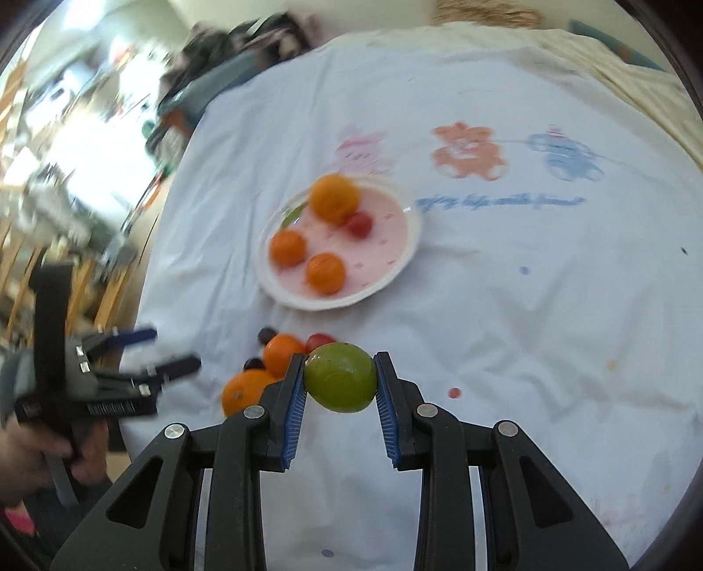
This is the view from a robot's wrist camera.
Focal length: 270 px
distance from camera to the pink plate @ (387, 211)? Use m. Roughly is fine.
0.31 meters

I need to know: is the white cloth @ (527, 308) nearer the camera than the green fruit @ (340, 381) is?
No

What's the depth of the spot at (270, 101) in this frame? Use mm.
539 millimeters

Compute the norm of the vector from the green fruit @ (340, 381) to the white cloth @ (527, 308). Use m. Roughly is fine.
0.20 meters

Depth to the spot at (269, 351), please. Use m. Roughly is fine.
0.25 meters

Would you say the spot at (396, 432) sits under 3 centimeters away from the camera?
No

